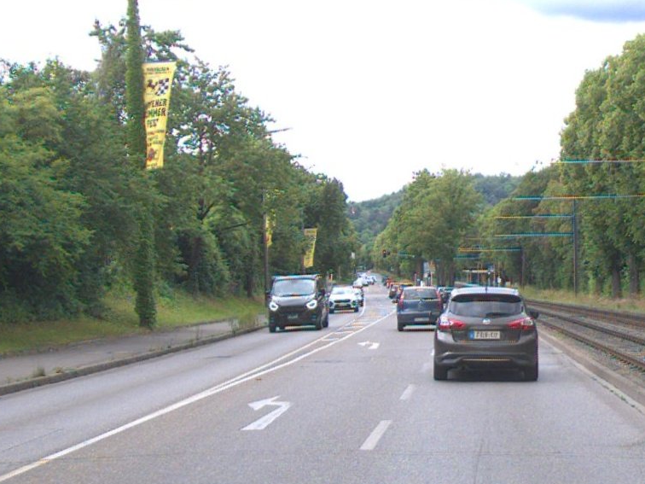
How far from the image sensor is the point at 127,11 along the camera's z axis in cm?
4750

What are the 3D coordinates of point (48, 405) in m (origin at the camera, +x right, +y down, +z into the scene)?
(-3.95, 2.27, 20.67)

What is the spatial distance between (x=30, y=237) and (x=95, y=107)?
872cm

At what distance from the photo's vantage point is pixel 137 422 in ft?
54.7

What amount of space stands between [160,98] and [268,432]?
110 ft

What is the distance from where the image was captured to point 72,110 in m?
40.5

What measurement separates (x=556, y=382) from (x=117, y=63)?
99.8 feet

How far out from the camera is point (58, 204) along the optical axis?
114ft

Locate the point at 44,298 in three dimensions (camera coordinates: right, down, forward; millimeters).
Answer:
(-8101, 1591, 42023)

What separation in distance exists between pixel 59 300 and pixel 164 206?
4137 mm

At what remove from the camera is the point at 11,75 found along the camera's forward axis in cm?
4148

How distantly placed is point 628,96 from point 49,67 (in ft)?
128

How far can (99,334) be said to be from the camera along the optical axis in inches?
1614

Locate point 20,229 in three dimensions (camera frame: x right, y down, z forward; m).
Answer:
(-6.89, -0.26, 33.06)

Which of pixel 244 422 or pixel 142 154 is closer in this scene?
pixel 244 422

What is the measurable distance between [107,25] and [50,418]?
31.7 metres

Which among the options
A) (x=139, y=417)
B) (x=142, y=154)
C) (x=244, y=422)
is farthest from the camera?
(x=142, y=154)

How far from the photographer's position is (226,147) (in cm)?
7339

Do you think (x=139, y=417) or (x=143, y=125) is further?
(x=143, y=125)

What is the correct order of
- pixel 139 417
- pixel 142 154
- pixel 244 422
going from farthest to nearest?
pixel 142 154 > pixel 139 417 > pixel 244 422

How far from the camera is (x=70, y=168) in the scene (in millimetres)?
36723

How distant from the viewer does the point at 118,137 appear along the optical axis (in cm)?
4144
